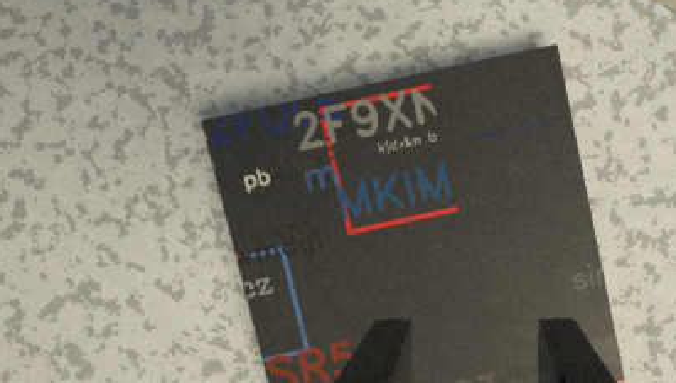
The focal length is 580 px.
the surface at 206,53 depth (from camera) ... 9.2 inches
depth reading for the book at 445,252 ... 8.3 inches
line length the surface at 108,44 to the surface at 53,378 ... 5.0 inches
spatial distance the surface at 282,26 to the book at 445,252 ... 4.0 inches
camera range to the surface at 302,41 ... 8.9 inches
range to the surface at 550,152 ... 7.9 inches
